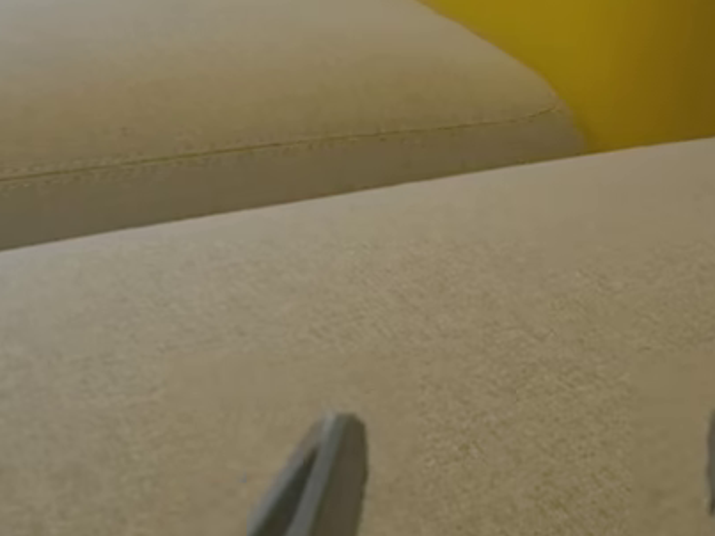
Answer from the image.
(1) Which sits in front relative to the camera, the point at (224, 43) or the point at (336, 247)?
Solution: the point at (336, 247)
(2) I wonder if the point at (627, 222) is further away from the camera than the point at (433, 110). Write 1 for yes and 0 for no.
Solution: 0
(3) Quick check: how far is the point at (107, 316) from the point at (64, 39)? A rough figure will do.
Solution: 39 cm
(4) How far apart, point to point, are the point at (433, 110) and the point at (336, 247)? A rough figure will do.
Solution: 32 cm
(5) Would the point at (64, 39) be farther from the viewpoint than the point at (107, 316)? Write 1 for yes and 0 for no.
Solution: 1
